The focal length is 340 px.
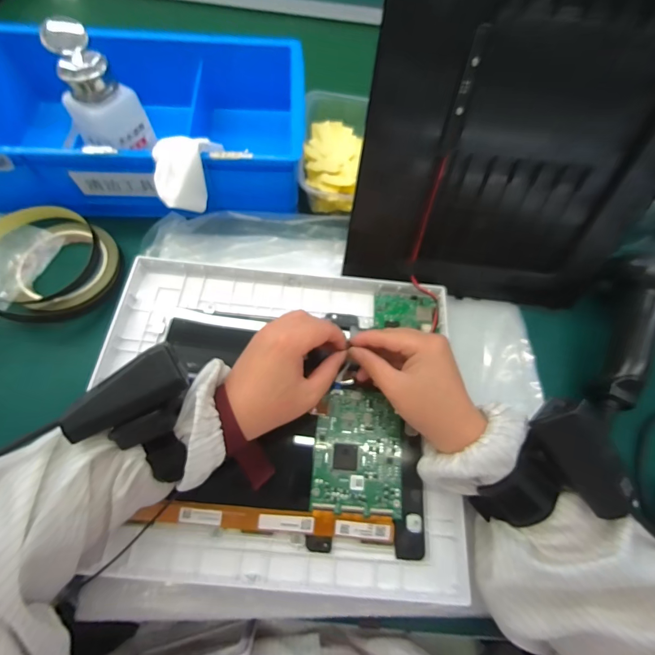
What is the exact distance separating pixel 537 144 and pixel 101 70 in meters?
0.353

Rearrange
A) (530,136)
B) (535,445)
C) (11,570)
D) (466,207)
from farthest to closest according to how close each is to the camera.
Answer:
1. (466,207)
2. (530,136)
3. (535,445)
4. (11,570)

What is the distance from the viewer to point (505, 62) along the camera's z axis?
0.726 ft

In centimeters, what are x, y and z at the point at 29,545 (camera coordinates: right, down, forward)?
(-15.9, 11.6, 18.2)

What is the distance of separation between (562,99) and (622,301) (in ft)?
0.679

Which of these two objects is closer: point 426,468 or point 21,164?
point 426,468

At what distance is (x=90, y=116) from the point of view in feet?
0.946

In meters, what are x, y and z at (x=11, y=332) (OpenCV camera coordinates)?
(-0.286, 0.004, 0.305)

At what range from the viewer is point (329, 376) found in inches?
10.39

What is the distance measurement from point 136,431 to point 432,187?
0.914 ft

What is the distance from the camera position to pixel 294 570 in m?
0.250

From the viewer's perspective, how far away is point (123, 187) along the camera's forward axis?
33.8cm

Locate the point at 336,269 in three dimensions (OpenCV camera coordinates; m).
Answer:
(0.009, -0.060, 0.351)

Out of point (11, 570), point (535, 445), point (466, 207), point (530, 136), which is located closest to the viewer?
point (11, 570)

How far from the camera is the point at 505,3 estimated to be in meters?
0.202

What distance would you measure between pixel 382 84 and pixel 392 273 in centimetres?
15.1

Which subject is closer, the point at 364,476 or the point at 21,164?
the point at 364,476

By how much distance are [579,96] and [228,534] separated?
402mm

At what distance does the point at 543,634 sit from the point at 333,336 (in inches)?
9.02

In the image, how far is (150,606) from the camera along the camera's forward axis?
0.242 metres

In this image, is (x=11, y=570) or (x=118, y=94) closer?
(x=11, y=570)

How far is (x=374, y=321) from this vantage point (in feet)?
1.090

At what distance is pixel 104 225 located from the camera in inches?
13.56
